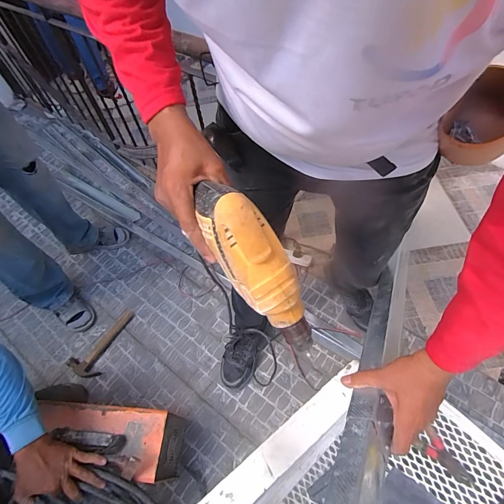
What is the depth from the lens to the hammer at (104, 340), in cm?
117.4
